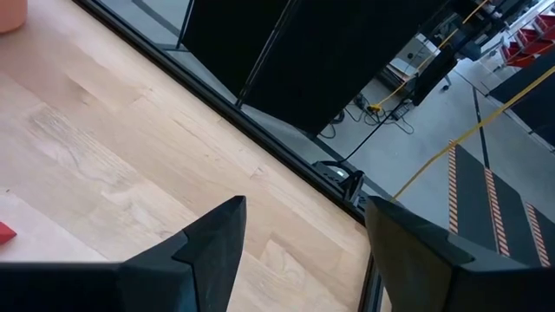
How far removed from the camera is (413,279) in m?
0.07

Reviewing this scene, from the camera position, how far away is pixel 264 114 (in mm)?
1762

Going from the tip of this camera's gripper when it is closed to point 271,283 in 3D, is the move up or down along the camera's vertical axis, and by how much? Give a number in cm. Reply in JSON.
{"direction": "down", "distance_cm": 13.7}

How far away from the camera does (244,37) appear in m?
1.46

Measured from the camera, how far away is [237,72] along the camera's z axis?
1.61 meters

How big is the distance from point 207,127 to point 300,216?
0.19 metres

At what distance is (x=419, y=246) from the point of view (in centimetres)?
7.0

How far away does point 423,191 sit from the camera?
2.20 meters

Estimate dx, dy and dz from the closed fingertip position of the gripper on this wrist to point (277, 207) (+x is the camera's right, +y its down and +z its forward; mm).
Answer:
(-14, 54, 298)

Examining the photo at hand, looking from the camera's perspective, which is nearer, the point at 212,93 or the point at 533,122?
the point at 212,93

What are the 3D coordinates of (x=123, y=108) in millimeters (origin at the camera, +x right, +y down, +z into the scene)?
(-211, -66, 376)

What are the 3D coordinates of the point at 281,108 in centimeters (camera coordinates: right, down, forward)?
(1.2, -29.6, 170.2)

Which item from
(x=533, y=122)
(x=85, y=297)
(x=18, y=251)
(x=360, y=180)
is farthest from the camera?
(x=533, y=122)

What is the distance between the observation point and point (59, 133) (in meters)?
0.32

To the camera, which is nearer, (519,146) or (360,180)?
(360,180)

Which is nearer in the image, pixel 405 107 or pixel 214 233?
pixel 214 233

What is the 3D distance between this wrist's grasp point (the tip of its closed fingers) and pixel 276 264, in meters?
0.28

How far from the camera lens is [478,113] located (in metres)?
3.96

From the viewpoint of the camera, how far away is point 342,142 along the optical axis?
202.5 centimetres

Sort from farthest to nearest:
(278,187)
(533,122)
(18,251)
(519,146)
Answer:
1. (533,122)
2. (519,146)
3. (278,187)
4. (18,251)

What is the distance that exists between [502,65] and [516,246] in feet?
13.62

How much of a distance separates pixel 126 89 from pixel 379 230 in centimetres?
41.0

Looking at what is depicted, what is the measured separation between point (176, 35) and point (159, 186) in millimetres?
1724

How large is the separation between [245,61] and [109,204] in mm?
1357

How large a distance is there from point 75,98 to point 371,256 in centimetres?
47.5

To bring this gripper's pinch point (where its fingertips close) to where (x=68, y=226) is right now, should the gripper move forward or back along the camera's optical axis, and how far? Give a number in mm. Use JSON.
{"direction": "forward", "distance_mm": 167}

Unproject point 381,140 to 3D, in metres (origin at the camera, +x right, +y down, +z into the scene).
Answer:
(0.837, -0.137, 2.298)
